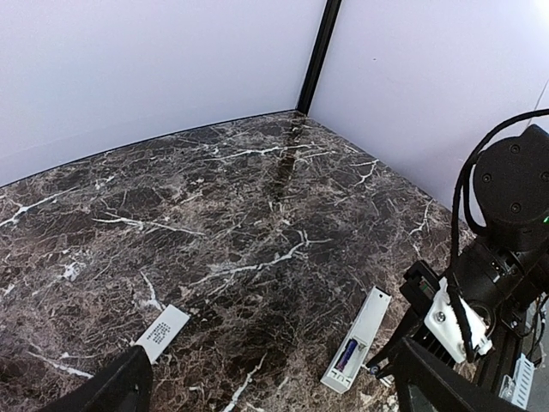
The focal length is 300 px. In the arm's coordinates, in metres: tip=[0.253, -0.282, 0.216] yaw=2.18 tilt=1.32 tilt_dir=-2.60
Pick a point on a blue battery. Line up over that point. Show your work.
Blue battery: pixel (353, 343)
Spot straight below the gripper: below the image
Error right in the image ≈ 0.139 m
Error up in the image ≈ 0.097 m
Image right, in the arm's axes = (cos(yaw), sin(yaw)) = (cos(2.18), sin(2.18)) = (-0.572, 0.820)
Image up, in the arm's axes = (-sin(yaw), cos(yaw)) = (-0.820, -0.572)
Move = error right · image right + error up · image up = 0.139 · (-0.572, 0.820) + 0.097 · (-0.820, -0.572) = (-0.159, 0.058) m
Goal = tip + move = (0.253, -0.282) + (-0.159, 0.058) = (0.094, -0.224) m
Length of the move = √((-0.159)² + 0.058²) = 0.169 m
Already lined up (within 0.02 m)? 0.169 ≥ 0.02, so no
